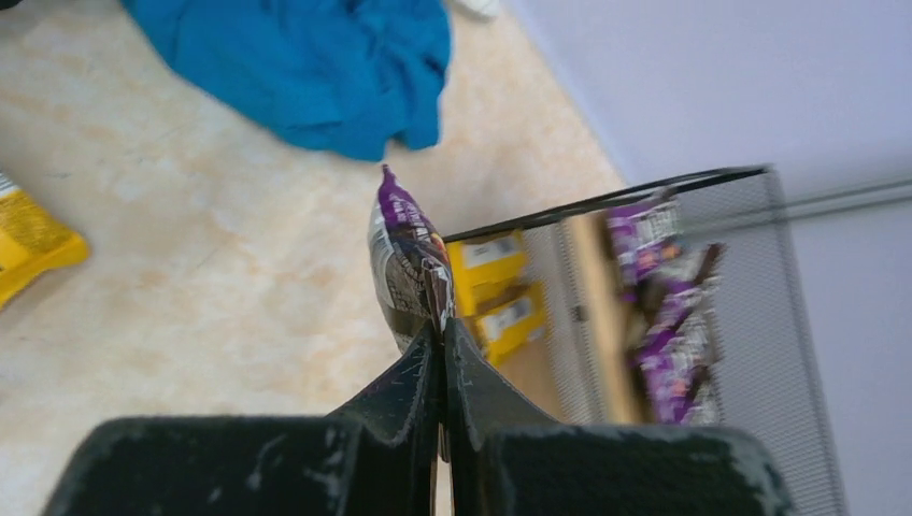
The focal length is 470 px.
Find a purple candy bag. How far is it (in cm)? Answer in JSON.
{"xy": [410, 260], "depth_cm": 14.2}
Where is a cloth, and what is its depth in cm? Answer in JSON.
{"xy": [327, 67], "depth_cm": 32.7}
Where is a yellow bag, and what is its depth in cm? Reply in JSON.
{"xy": [42, 246], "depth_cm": 23.4}
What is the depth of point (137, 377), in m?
0.27
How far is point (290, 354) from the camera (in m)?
0.33
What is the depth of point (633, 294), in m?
0.31
